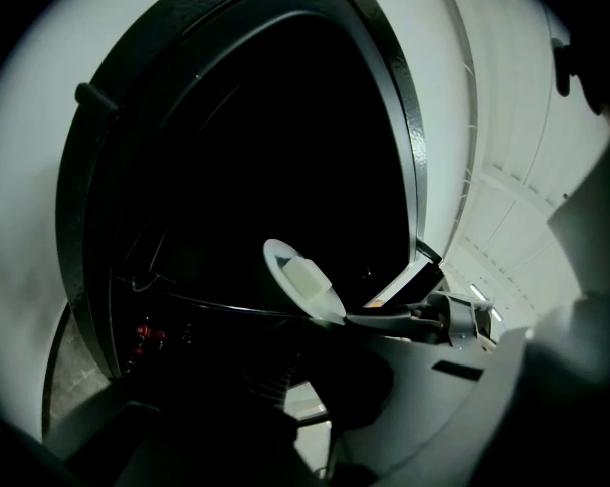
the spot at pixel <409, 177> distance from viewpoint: 9 centimeters
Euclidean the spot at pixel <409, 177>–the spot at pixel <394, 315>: 14 centimeters
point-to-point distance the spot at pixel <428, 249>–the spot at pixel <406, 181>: 19 centimeters
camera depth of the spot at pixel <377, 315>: 15 centimeters
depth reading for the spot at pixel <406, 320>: 14 centimeters
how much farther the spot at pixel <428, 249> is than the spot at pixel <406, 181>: 13 centimeters
